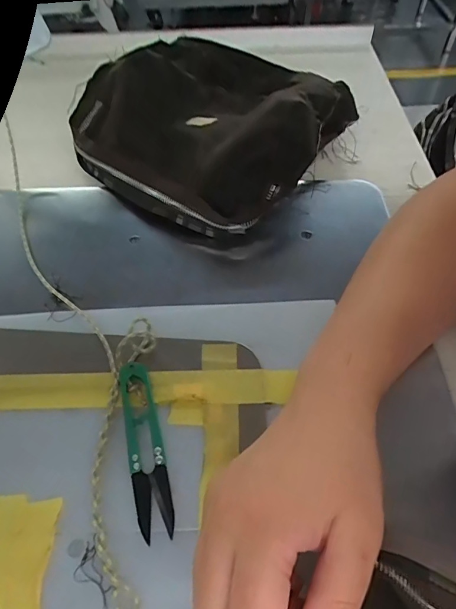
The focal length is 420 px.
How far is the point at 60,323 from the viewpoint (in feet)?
1.05

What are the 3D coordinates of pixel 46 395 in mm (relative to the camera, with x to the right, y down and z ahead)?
(-123, 62, 288)

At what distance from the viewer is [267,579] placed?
15.9 cm

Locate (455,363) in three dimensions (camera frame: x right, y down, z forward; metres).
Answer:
(0.164, 0.042, 0.306)

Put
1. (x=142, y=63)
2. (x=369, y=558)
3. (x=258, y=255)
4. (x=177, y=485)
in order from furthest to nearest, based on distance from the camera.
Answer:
(x=142, y=63), (x=258, y=255), (x=177, y=485), (x=369, y=558)

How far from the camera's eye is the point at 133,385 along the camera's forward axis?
284 millimetres

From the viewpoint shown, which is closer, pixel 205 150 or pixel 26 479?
pixel 26 479

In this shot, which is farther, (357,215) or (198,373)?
(357,215)

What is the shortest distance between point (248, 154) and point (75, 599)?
0.32 meters

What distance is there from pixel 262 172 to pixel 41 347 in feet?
0.73

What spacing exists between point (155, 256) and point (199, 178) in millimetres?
83

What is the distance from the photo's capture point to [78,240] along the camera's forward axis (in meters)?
0.38

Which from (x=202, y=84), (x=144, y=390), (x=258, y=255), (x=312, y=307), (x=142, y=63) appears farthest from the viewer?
(x=202, y=84)

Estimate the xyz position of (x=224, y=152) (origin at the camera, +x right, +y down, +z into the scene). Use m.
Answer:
(-0.003, -0.130, 0.363)

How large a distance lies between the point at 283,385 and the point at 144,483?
108mm

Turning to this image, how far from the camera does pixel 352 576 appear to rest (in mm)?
166

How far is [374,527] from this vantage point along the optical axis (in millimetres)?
176

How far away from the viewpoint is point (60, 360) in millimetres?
304

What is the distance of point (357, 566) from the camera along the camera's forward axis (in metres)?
0.17

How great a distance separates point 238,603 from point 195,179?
0.32m

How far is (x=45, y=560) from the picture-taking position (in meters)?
0.23

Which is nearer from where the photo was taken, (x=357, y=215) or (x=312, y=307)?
(x=312, y=307)

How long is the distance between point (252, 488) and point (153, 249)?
9.25 inches
